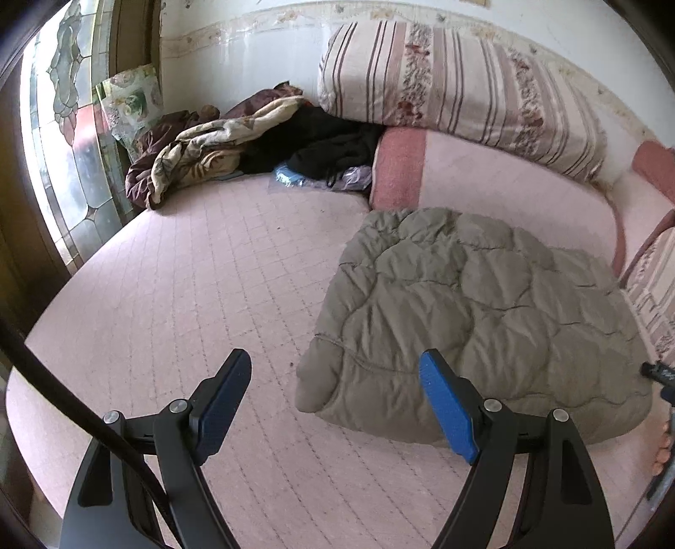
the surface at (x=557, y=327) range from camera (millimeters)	198
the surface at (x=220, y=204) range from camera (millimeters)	515
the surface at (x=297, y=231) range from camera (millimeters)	459
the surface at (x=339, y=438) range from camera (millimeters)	213
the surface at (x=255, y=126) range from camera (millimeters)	530
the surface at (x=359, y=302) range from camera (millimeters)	229
